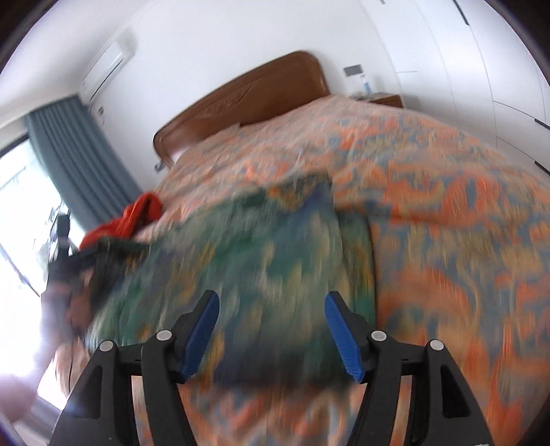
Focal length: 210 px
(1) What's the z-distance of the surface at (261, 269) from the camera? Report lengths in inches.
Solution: 7.1 inches
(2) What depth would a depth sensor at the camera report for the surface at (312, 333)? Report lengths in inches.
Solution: 4.9 inches
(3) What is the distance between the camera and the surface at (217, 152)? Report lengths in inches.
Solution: 47.2 inches
